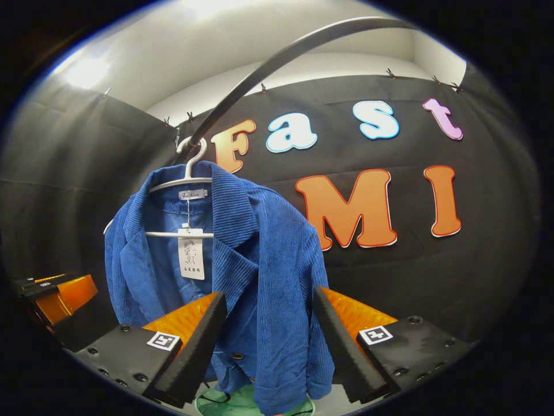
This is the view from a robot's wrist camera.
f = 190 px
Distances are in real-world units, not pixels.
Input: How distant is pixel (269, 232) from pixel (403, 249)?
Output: 21.4 inches
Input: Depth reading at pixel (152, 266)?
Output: 9.5 inches
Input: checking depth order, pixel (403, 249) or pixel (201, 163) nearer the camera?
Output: Pixel (201, 163)
